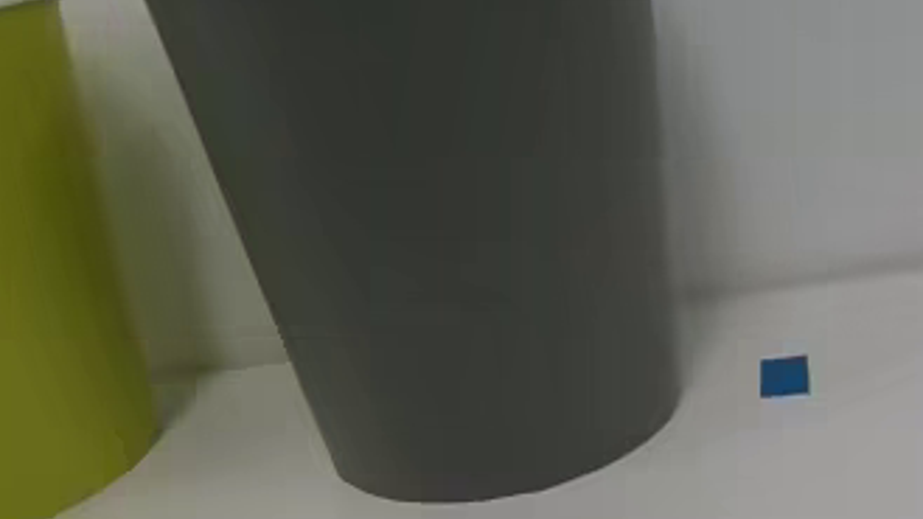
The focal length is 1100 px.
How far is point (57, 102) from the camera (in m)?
0.51
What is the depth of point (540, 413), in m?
0.41
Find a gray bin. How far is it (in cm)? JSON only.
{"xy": [441, 147], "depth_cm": 37.1}
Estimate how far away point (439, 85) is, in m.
0.36
